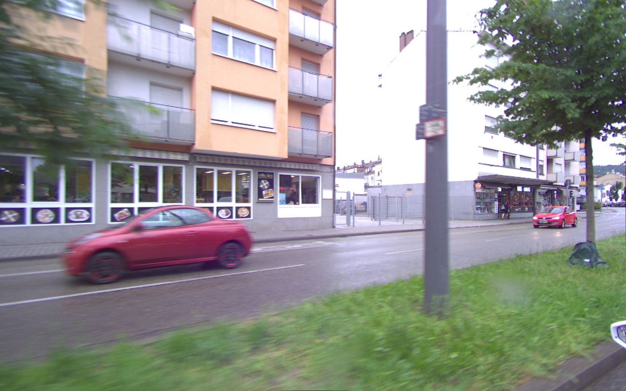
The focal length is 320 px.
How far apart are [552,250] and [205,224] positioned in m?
8.49

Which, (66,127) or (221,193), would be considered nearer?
(66,127)

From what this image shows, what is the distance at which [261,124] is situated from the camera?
15603mm

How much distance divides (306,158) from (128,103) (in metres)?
16.4

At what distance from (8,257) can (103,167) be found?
970 centimetres

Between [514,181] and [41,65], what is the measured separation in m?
39.2

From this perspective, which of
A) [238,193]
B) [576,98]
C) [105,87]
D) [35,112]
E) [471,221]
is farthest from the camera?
[471,221]

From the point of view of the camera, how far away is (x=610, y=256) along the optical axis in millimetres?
7449

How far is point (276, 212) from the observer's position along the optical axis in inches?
673

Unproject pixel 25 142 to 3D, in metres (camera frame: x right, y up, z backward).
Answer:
(-1.54, 0.28, -1.71)

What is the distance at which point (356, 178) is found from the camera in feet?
203

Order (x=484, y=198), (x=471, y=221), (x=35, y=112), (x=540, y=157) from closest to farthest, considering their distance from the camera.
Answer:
(x=35, y=112), (x=471, y=221), (x=484, y=198), (x=540, y=157)

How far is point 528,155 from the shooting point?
117 ft

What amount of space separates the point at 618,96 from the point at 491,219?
2369 cm

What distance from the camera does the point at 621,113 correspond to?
568 centimetres

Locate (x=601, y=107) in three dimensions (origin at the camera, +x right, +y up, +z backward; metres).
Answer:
(5.33, 1.62, -5.99)

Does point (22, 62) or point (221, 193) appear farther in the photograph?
point (221, 193)

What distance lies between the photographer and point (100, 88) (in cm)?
174

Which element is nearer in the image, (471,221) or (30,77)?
(30,77)

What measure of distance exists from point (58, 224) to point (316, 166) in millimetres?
11869

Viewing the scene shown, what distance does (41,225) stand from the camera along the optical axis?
11421 mm

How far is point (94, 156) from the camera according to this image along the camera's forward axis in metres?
2.47

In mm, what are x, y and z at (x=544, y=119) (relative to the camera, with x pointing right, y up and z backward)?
(4953, 1623, -6937)
